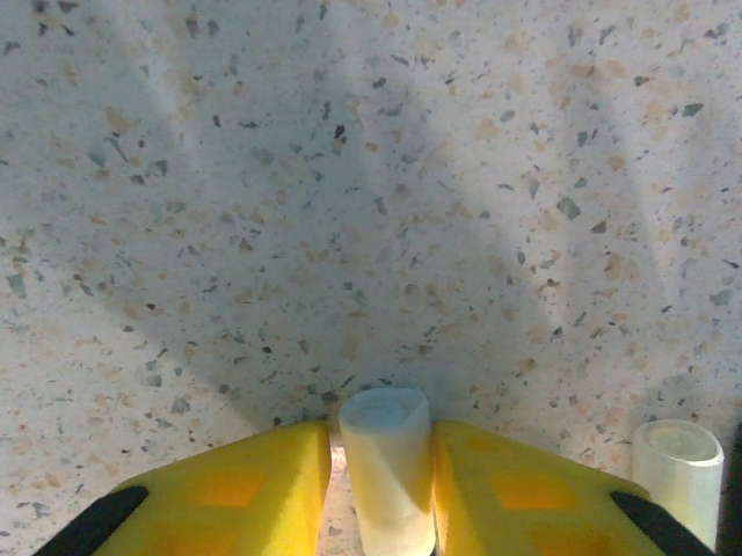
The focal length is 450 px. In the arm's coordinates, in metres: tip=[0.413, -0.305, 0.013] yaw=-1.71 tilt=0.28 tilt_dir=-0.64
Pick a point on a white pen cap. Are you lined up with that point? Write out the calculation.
White pen cap: pixel (386, 463)
Going straight down, the gripper lands at: (377, 443)
Gap right in the image ≈ 0.001 m
Gap up in the image ≈ 0.002 m
Image right, in the arm's axes = (cos(yaw), sin(yaw)) = (cos(-1.71), sin(-1.71)) = (-0.139, -0.990)
Image up, in the arm's axes = (-sin(yaw), cos(yaw)) = (0.990, -0.139)
Move = gap right × image right + gap up × image up = 0.001 × (-0.139, -0.990) + 0.002 × (0.990, -0.139) = (0.002, -0.001) m
New position = tip + move = (0.413, -0.305) + (0.002, -0.001) = (0.415, -0.306) m
Length of the move = √(0.002² + (-0.001)²) = 0.002 m
Lined up (within 0.02 m)? 0.002 < 0.02, so yes
